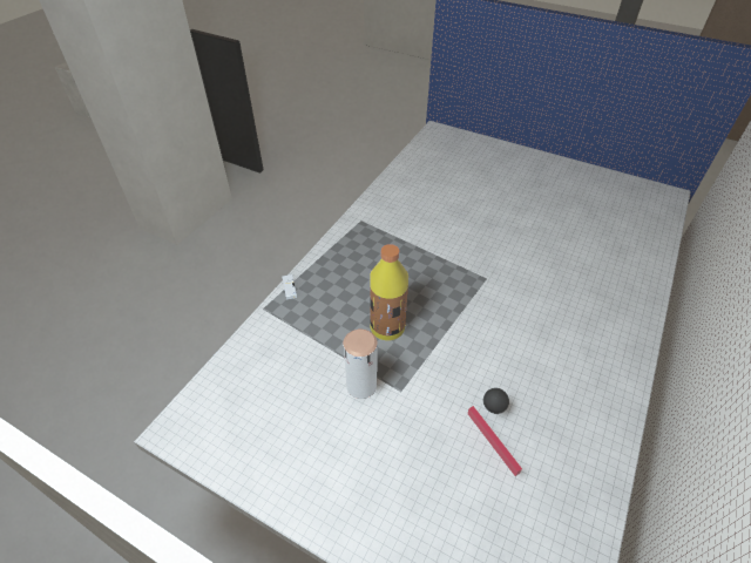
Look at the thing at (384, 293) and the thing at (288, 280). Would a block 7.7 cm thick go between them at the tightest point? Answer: yes
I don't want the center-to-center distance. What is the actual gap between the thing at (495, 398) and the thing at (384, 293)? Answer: 19.3 cm
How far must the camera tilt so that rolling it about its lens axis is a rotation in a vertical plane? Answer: 47°
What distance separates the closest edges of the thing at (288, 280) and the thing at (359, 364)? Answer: 22.0 cm
